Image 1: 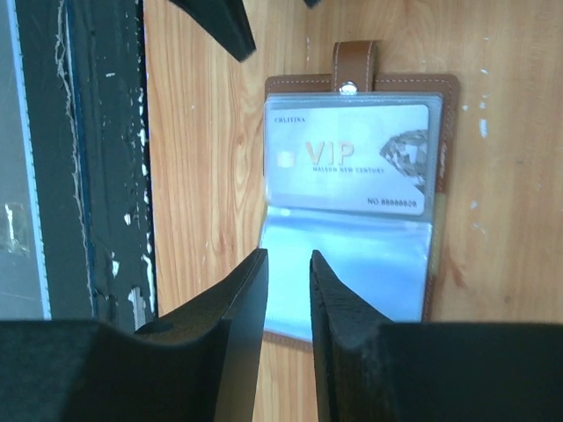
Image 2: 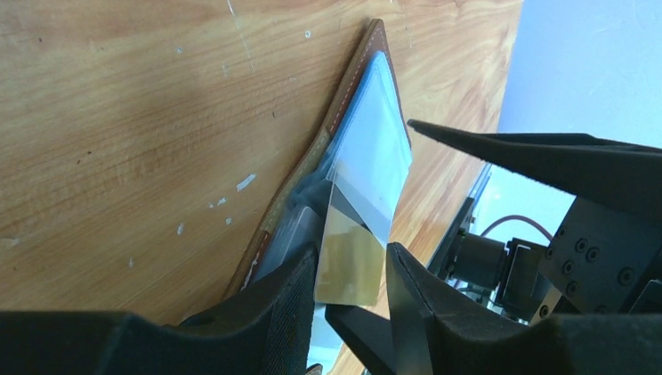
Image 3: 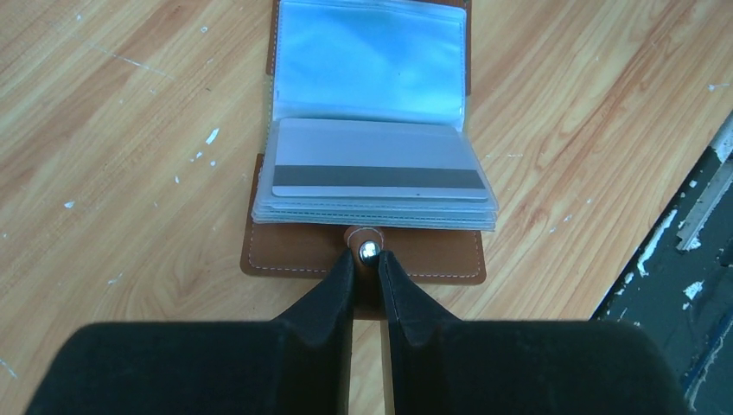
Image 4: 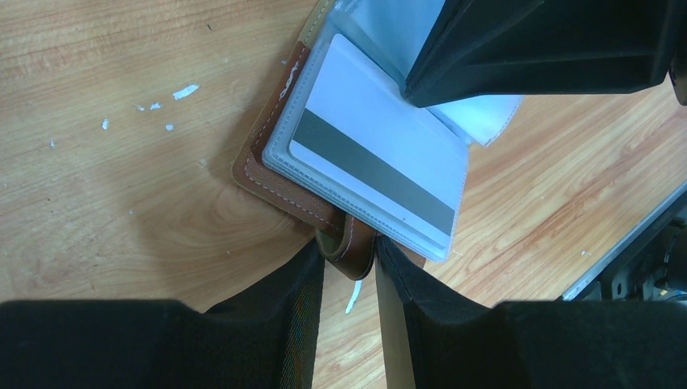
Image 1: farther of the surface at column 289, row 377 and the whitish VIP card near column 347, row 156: The surface at column 289, row 377.
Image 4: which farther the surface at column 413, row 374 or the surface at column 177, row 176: The surface at column 177, row 176.
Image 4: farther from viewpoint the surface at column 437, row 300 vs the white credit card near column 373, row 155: The white credit card near column 373, row 155.
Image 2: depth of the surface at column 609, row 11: 54 centimeters.
